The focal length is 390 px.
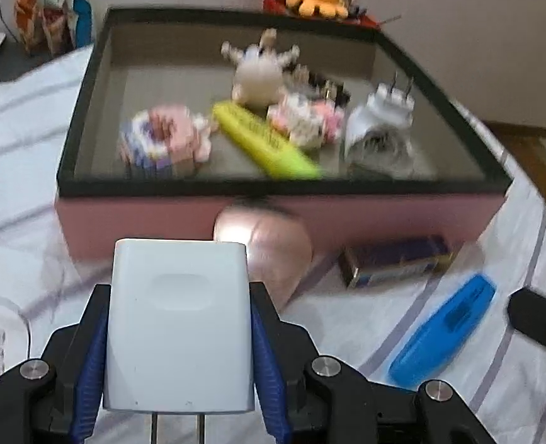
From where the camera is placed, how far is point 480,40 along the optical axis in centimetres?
150.7

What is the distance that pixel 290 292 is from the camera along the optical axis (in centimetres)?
17.6

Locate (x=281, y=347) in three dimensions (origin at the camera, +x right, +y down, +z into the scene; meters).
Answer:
(0.003, 0.030, 0.091)

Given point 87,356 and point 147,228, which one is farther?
point 147,228

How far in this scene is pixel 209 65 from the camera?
34.9 cm

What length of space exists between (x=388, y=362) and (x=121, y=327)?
153 mm

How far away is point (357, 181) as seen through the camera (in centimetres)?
19.6

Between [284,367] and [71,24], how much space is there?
44.22 inches

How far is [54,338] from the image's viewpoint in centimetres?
8.2

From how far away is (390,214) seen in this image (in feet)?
0.723

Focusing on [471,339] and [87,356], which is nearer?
[87,356]

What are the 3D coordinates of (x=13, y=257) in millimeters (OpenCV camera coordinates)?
(-140, 22, 178)

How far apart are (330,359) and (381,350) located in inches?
5.07

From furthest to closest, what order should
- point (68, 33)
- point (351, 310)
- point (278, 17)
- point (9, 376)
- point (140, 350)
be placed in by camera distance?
point (68, 33) > point (278, 17) > point (351, 310) > point (140, 350) > point (9, 376)

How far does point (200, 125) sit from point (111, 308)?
168 mm

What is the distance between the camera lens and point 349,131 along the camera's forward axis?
278mm

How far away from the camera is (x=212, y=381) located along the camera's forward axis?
95 mm

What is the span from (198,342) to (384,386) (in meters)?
0.050

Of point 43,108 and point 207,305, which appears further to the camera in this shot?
point 43,108

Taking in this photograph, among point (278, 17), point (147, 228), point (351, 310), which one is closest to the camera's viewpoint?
point (147, 228)

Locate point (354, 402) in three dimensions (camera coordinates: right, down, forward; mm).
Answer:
(19, 37, 74)

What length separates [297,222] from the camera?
186 mm

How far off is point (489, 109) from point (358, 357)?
2176 mm
